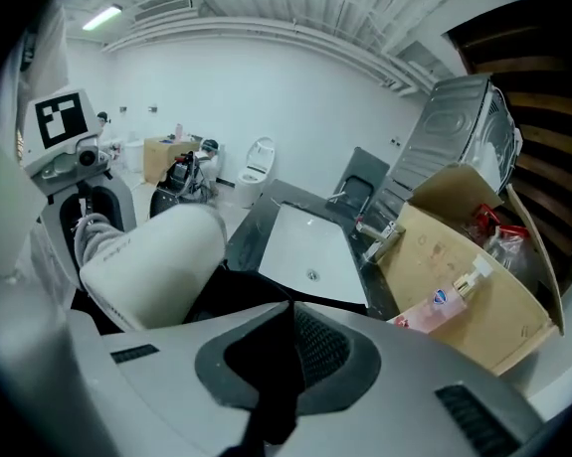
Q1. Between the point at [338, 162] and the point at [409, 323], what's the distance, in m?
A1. 2.394 m.

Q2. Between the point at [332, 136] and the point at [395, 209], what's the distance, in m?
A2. 1.759 m.

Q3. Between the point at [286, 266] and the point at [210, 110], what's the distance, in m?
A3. 2.833 m.

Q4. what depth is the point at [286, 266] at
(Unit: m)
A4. 0.361 m.

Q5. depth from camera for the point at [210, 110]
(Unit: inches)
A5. 76.2 in.

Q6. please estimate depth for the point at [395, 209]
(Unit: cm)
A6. 79.2 cm.

